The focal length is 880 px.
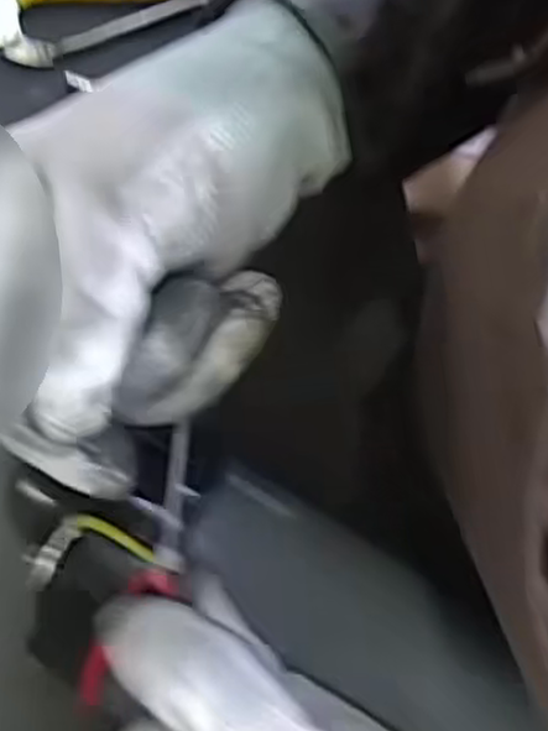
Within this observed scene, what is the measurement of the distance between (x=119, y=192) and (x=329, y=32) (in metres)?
0.085

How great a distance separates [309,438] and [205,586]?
0.126 meters

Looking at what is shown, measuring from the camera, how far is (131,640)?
0.226 metres

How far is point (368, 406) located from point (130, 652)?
16.3 cm

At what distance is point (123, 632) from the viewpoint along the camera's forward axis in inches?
9.09

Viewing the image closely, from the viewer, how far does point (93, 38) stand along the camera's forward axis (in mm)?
375

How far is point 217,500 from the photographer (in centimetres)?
27.8

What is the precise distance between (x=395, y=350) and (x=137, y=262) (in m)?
0.175

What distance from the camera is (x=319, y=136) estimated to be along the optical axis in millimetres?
255

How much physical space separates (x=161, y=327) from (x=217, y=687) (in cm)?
7.8

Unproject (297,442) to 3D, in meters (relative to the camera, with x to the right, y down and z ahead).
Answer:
(0.007, 0.027, 0.359)

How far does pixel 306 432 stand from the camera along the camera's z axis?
1.182 feet

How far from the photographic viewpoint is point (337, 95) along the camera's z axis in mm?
249

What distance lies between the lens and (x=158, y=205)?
205 mm

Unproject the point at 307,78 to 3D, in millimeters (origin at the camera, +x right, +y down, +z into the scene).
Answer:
(10, -80, 240)

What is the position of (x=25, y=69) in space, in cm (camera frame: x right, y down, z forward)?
(-11.0, -13.0, 36.6)

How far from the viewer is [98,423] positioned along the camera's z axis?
214 millimetres
